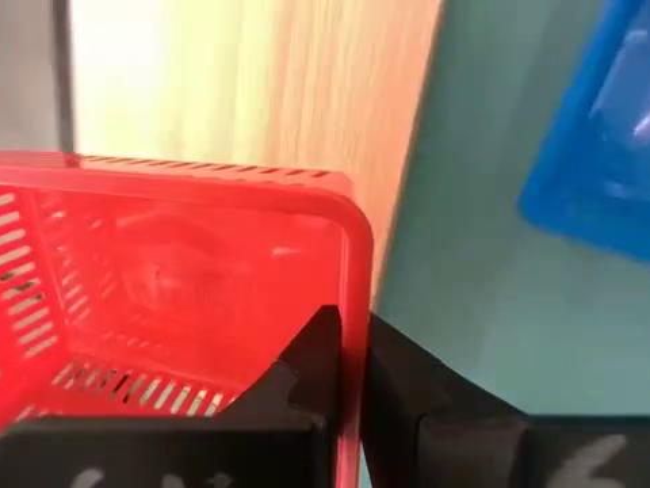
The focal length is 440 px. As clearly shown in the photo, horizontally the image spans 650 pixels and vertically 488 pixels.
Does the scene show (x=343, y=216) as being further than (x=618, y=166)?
No

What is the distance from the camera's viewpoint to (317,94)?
8.02 inches

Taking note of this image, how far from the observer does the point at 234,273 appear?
0.539 ft

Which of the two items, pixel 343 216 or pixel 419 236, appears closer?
pixel 343 216

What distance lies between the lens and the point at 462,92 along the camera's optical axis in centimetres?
21.4

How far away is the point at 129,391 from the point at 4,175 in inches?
4.41

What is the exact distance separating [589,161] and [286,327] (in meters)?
0.155

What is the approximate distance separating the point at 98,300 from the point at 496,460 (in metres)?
0.179

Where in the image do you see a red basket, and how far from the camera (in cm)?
(111, 298), 18.0 cm

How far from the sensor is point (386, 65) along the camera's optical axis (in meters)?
0.189

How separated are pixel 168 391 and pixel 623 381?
8.54 inches

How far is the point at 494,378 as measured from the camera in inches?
9.69

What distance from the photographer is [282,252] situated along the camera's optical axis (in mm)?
157

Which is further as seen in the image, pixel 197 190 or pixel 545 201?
pixel 545 201

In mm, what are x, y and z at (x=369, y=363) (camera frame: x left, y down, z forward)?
(-8, 22, 81)

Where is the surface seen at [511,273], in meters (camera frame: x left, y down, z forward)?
(-0.095, 0.015, 0.228)

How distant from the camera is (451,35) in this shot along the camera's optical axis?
8.23 inches

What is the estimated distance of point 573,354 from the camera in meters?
0.227
